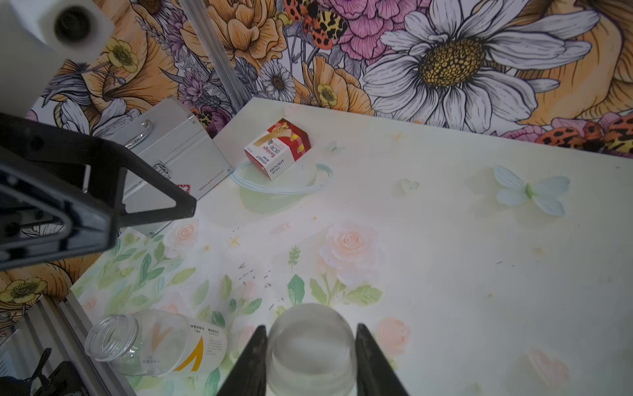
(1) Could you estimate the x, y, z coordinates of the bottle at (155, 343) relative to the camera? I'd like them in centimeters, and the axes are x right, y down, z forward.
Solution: (-17.6, 14.3, 24.9)
